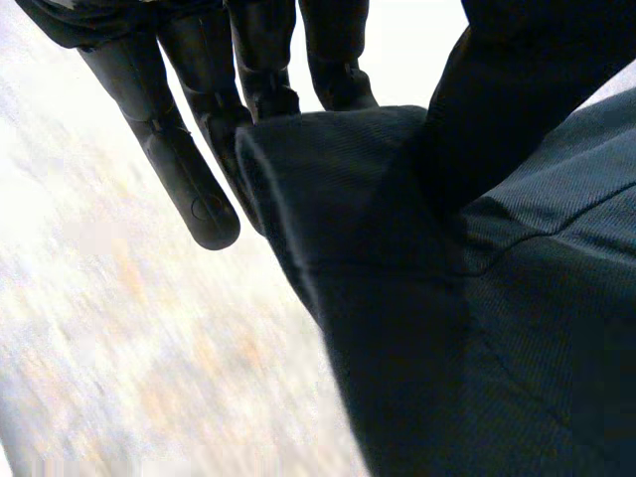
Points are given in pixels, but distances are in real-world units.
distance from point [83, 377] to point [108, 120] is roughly 416 mm
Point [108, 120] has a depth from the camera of 662 mm.
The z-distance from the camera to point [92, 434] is 514 mm.
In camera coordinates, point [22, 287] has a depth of 565 mm.
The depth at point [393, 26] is 783 mm.
